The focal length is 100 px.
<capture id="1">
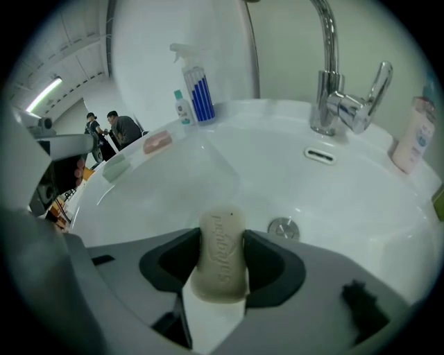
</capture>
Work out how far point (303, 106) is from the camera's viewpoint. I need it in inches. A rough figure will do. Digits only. 7
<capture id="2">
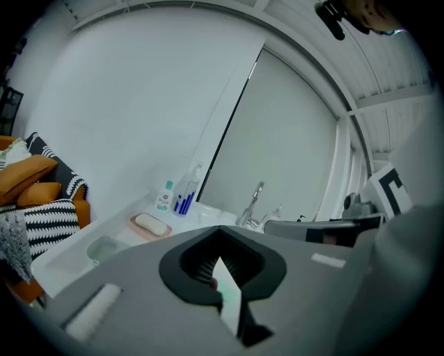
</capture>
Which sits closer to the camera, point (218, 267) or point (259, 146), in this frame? point (218, 267)
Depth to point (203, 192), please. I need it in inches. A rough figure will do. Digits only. 27
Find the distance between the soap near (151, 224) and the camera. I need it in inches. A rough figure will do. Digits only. 10
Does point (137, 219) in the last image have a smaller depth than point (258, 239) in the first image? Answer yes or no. No.
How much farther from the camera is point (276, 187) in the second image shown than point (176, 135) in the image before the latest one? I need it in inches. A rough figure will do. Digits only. 20
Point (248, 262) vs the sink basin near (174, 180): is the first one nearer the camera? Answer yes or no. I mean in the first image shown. Yes.
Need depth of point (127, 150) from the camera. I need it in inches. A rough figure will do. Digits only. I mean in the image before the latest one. 11
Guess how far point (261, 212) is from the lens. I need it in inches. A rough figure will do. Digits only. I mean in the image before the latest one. 8
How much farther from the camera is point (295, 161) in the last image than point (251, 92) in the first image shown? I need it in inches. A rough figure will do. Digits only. 20
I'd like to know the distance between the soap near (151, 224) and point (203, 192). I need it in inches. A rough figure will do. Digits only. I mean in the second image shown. 17
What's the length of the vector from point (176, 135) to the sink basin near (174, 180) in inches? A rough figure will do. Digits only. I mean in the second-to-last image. 6
